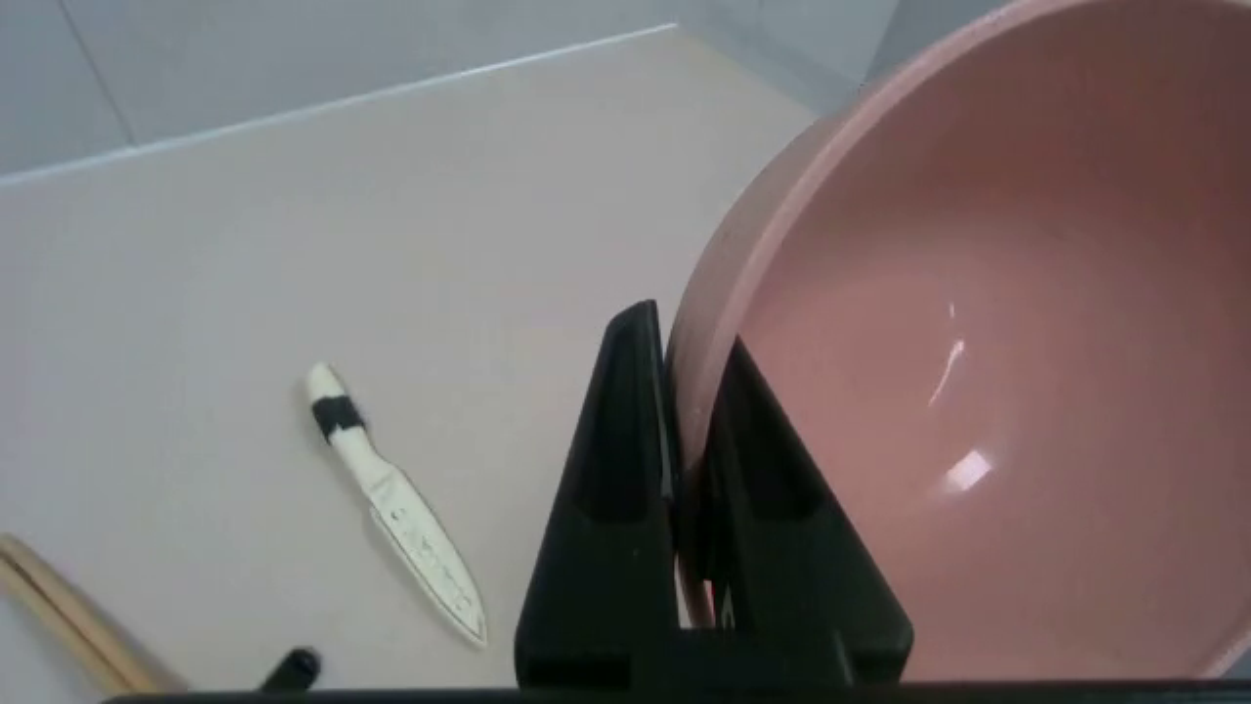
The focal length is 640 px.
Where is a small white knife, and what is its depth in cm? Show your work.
Location: (397, 513)
Endpoints: (376, 521), (418, 493)
Size in pixels = sqrt((418 - 376)^2 + (521 - 493)^2) = 50 px
Physical size ≈ 2.7 cm
Distance = focal length * physical size / size in pixels = 640 * 2.7 / 50 = 34.6 cm
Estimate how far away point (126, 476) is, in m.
0.35
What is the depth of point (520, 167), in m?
0.61
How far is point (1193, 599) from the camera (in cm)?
13.6
